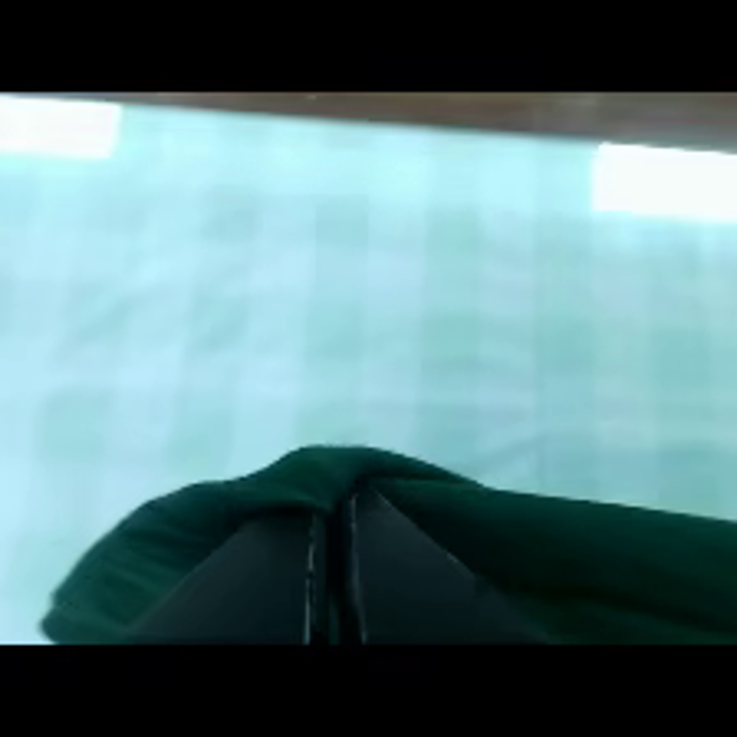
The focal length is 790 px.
real distance the spot at pixel (70,551) to the spot at pixel (373,176): 12 in
Euclidean the spot at pixel (34,462)–the spot at pixel (333,426): 7 in
depth of the spot at pixel (70,551): 18 in
the spot at pixel (44,343) camera distance: 20 in
the spot at pixel (34,462) distance to camera: 19 in
depth to the spot at pixel (218,169): 21 in
depth of the spot at pixel (333,426): 20 in
depth of the spot at pixel (373,176): 21 in
